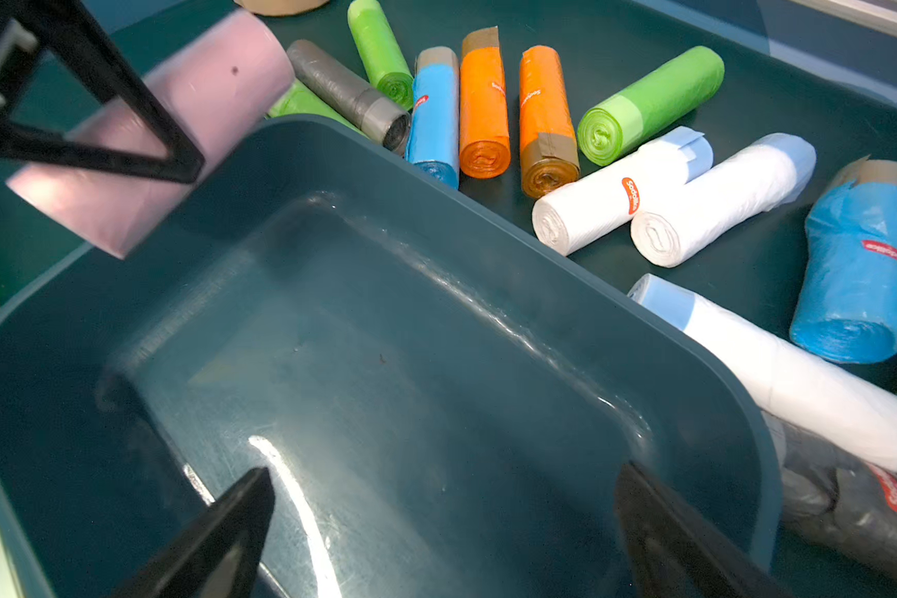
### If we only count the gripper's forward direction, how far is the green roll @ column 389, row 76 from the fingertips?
Approx. 32.5 centimetres

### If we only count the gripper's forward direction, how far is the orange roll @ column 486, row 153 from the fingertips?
Approx. 26.4 centimetres

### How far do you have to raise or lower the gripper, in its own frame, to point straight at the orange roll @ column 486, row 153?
Up by 5.5 centimetres

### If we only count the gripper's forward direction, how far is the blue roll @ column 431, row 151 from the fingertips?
Approx. 24.6 centimetres

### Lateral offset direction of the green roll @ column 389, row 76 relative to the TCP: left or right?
Left

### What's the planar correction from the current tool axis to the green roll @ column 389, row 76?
Left by 4.5 centimetres, up by 11.4 centimetres

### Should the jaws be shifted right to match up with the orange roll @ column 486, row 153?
Yes

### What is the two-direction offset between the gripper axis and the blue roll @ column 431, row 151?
Left by 0.5 centimetres, up by 5.9 centimetres

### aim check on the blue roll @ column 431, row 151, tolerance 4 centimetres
No

